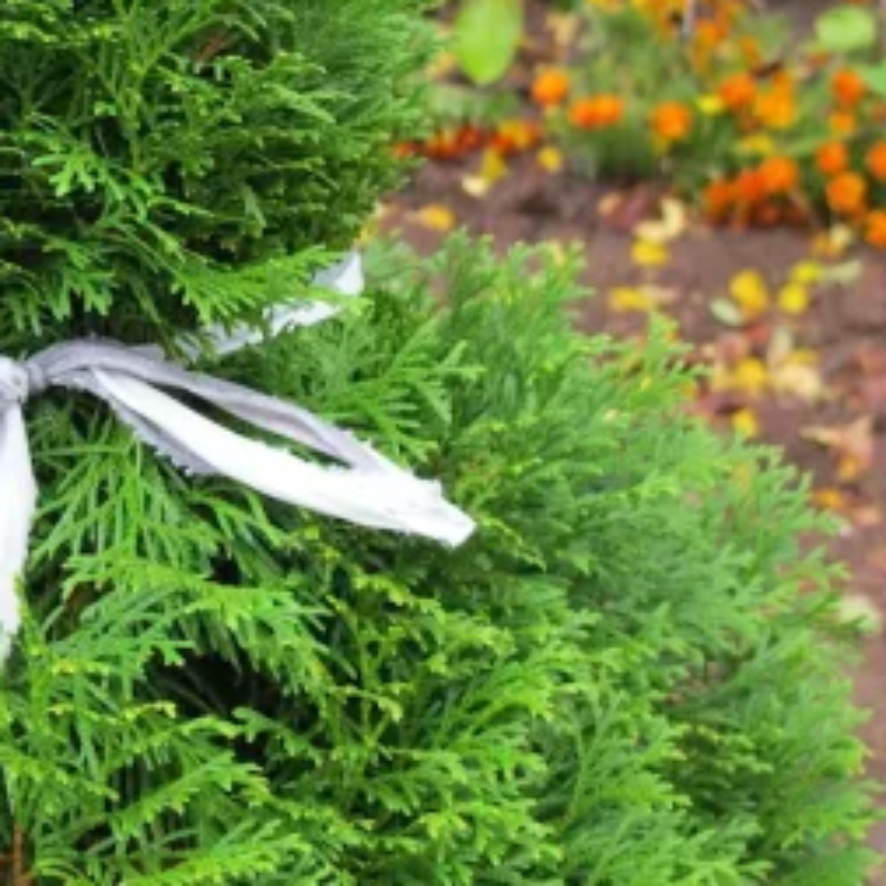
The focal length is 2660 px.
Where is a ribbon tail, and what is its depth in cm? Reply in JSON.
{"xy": [285, 471], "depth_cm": 80.3}
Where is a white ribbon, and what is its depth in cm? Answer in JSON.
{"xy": [8, 481], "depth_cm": 79.5}
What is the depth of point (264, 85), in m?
0.782
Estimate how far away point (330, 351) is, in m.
0.862
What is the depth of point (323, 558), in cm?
81.8
